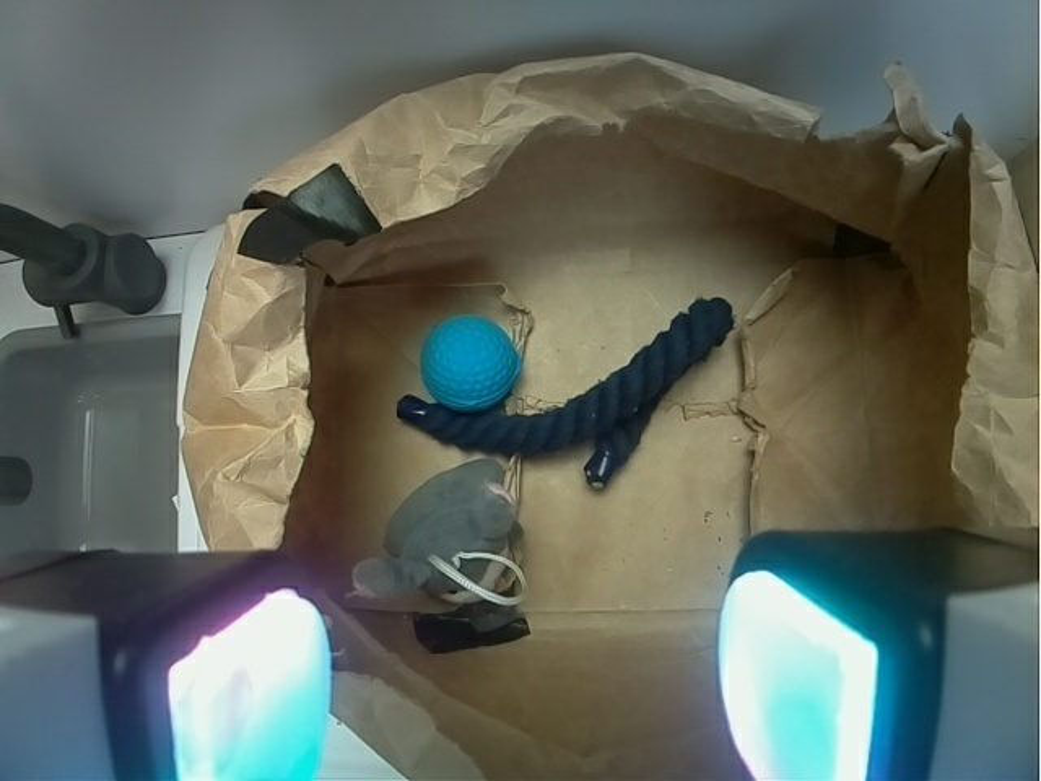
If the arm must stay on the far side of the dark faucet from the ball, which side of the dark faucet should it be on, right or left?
Left

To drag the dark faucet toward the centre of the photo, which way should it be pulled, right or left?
Right

